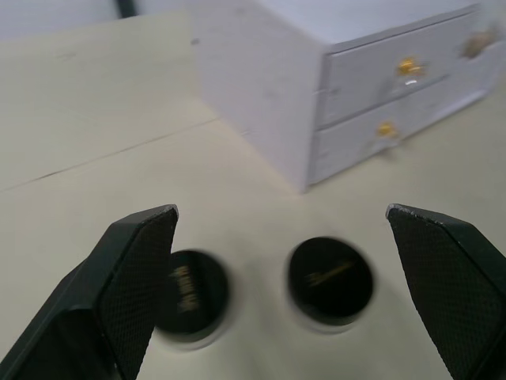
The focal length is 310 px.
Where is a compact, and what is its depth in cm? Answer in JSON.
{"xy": [330, 284], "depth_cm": 17.9}
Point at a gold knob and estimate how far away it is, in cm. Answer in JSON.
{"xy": [387, 130], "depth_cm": 25.7}
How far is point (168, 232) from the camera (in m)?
0.093
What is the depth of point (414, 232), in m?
0.086
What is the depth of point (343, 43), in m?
0.185
